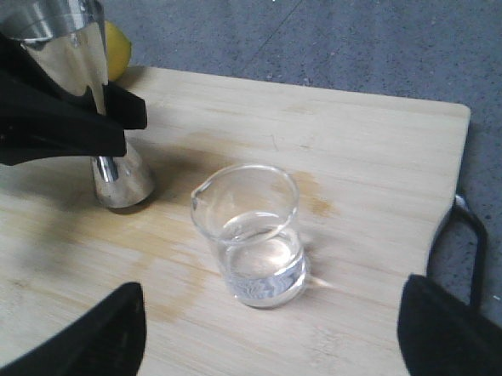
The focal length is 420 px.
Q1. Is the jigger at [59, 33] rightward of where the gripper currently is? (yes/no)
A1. No

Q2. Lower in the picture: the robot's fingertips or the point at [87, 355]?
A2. The point at [87, 355]

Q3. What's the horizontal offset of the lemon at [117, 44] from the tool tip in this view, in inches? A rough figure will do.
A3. Left: 5 in

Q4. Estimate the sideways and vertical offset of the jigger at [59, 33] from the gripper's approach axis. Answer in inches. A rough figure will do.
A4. Left: 4 in, up: 3 in

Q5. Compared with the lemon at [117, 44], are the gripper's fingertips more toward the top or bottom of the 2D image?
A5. Bottom

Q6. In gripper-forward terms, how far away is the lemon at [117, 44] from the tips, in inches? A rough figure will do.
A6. ~12 in

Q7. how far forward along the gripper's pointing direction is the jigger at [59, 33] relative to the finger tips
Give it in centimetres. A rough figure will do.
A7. ~12 cm

